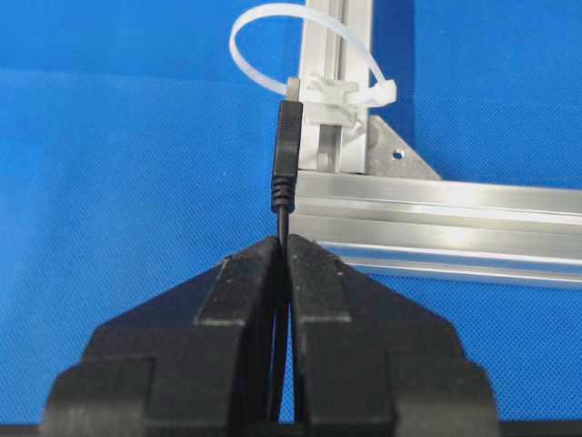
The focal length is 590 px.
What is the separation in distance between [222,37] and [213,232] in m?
0.105

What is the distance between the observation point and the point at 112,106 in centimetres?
27.4

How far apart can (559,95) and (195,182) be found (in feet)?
0.558

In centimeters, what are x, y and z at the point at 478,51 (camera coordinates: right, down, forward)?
(9.2, -8.4, 28.3)

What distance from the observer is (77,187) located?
25.6 centimetres

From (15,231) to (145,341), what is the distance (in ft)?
0.648

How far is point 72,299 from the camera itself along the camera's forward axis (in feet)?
0.770

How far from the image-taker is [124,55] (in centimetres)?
28.7

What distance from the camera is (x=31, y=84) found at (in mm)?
280

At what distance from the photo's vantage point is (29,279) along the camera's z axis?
0.784 feet

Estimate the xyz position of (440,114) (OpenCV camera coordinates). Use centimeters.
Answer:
(7.0, -5.1, 26.8)

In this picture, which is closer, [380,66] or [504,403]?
[504,403]

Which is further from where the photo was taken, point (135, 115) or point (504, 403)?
point (135, 115)

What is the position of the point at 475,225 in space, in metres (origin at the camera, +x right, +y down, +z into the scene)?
(0.070, -0.001, 0.221)

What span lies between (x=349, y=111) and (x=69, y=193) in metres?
0.125

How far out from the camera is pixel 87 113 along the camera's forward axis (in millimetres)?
273

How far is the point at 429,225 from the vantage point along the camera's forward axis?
0.217 metres

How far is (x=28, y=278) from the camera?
0.239 metres

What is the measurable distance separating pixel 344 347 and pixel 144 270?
0.575 ft

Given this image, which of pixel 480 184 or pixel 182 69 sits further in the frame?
pixel 182 69

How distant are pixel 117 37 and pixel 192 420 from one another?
0.869 feet
